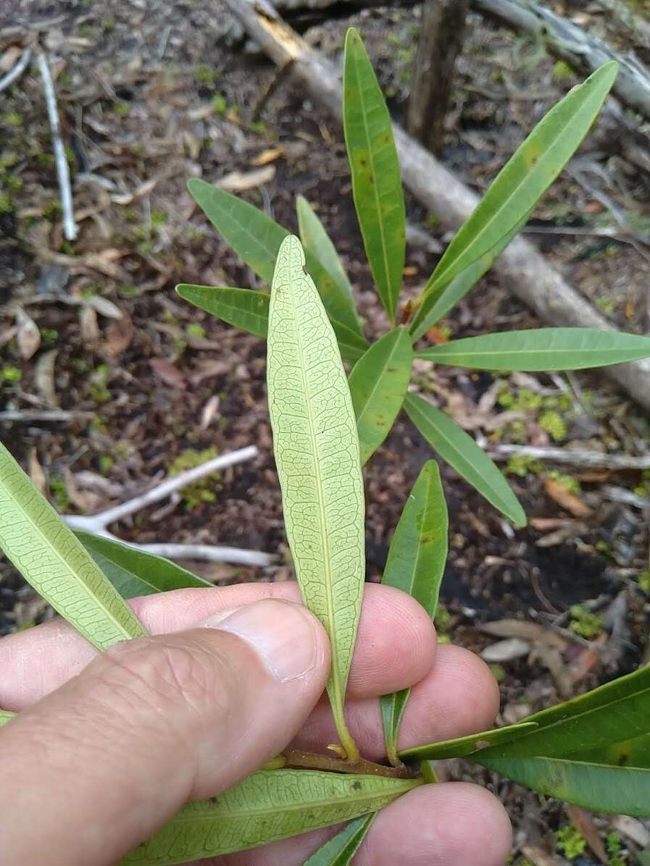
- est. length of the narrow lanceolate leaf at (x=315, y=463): 8 centimeters
